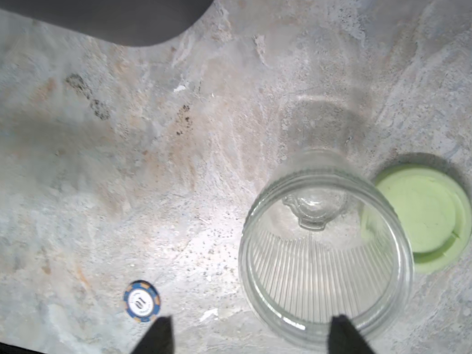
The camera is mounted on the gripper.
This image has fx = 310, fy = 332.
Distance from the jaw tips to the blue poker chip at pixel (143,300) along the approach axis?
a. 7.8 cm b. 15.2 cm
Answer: b
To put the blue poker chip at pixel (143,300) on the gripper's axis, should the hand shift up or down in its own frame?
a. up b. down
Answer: b
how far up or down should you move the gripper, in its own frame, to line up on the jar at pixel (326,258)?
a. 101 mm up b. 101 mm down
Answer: b
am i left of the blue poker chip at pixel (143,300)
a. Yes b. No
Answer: b
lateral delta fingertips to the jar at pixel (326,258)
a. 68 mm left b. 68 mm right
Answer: b
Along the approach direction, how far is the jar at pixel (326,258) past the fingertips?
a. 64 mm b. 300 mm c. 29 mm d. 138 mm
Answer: d
